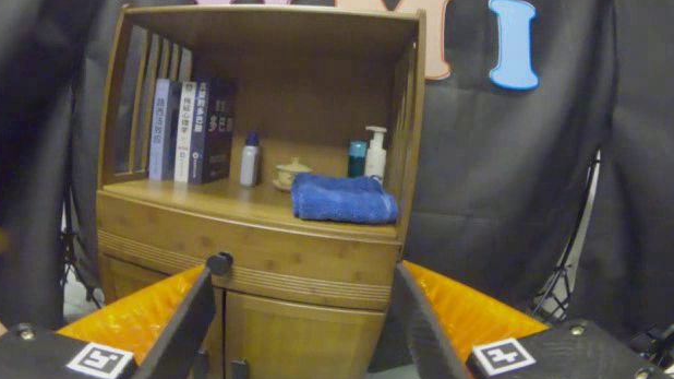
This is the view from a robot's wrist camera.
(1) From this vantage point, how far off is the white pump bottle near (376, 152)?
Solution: 77.7 cm
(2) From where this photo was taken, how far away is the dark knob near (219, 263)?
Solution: 52.7 cm
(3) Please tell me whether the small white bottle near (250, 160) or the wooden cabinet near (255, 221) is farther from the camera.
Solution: the small white bottle
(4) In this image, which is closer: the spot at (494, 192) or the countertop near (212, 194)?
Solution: the countertop near (212, 194)
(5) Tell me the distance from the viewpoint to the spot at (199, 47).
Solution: 78.3 cm
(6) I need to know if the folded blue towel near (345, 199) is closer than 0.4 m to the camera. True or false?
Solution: false
